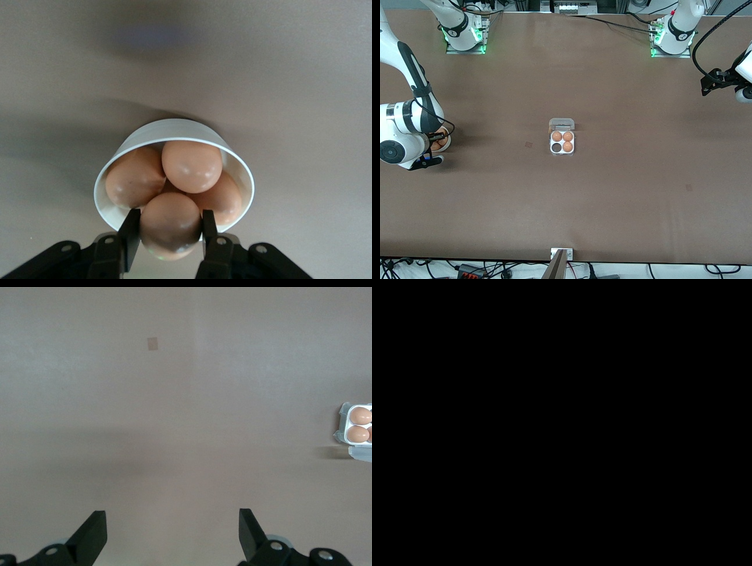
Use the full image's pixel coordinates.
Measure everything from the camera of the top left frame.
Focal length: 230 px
Q: Wider than 0.026 m? I mean the egg at (169, 225). (Y/N)
A: Y.
Q: Work out how far the egg at (169, 225) is from the camera's viewpoint.
A: Approximately 0.131 m.
Q: How far does the camera sit from the round white bowl at (175, 130)?
A: Approximately 0.150 m.
